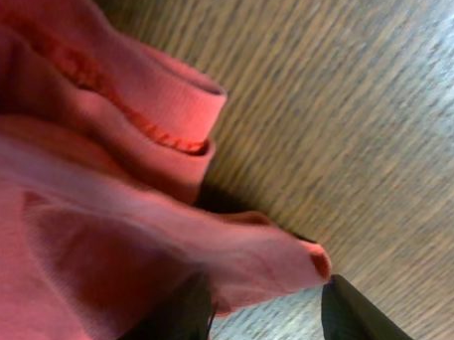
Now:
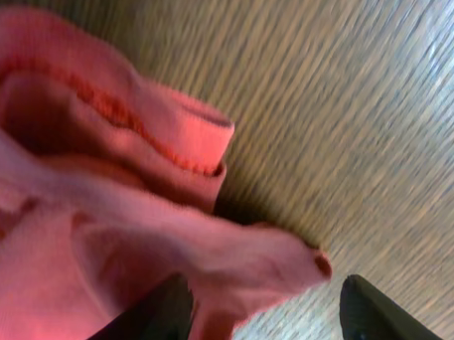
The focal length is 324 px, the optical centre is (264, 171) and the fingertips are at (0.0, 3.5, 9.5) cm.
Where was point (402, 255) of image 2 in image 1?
[410, 254]
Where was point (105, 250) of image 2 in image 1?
[66, 235]
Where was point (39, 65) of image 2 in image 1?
out of view
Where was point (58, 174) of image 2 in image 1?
[3, 141]
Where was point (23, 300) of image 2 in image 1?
out of view
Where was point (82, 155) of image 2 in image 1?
[38, 121]
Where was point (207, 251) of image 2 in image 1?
[187, 243]
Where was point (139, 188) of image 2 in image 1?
[107, 165]
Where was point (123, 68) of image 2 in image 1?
[89, 15]
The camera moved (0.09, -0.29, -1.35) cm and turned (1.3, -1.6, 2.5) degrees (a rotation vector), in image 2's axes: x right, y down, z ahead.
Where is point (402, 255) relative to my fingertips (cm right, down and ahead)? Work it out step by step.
Match in image 1: (410, 254)
Lens distortion: small
Corrected for the turn = (410, 254) rotated by (-1.3, 1.6, -2.5) degrees = (426, 256)
Parallax in x = 426 − 402 = 24 px
Pixels from centre = 426 − 264 = 162 px
Depth = (focal length × move right − pixels from centre × move ahead) / parallax = (324 × 0.09 − 162 × (-1.35)) / 24 = (29.16 − (-218.7)) / 24 = 247.86 / 24 = 10.3 cm
Right of the camera = (x − centre x) × depth / focal length = (402 − 264) × 10.3 / 324 = 4.4 cm
Down from the camera = (y − centre y) × depth / focal length = (255 − 171) × 10.3 / 324 = 2.7 cm
Offset = (right, down, depth) − fingertips = (4.4, 2.7, 10.3) − (0.0, 3.5, 9.5) = (4.4, -0.8, 0.8) cm
Between the fingers? maybe
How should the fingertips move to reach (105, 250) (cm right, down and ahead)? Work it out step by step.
Match in image 1: (66, 235)
Lens distortion: small
Corrected for the turn = (66, 235) rotated by (-1.3, 1.6, -2.5) degrees = (80, 250)
Parallax in x = 80 − 105 = -25 px
Pixels from centre = 80 − 264 = -184 px
Depth = (focal length × move right − pixels from centre × move ahead) / parallax = (324 × 0.09 − (-184) × (-1.35)) / (-25) = (29.16 − 248.4) / (-25) = -219.24 / (-25) = 8.8 cm
Right of the camera = (x − centre x) × depth / focal length = (105 − 264) × 8.8 / 324 = -4.3 cm
Down from the camera = (y − centre y) × depth / focal length = (250 − 171) × 8.8 / 324 = 2.1 cm
Offset = (right, down, depth) − fingertips = (-4.3, 2.1, 8.8) − (0.0, 3.5, 9.5) = (-4.3, -1.4, -0.7) cm
Between the fingers? maybe
